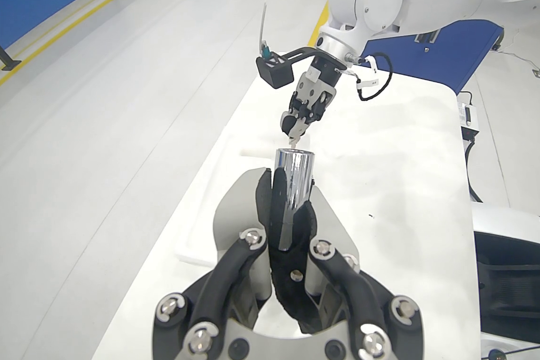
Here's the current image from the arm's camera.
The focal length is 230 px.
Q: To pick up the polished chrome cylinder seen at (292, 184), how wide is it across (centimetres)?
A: 1.6
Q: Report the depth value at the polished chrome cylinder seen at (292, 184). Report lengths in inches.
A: 4.1
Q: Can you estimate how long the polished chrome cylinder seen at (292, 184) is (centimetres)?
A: 4.8
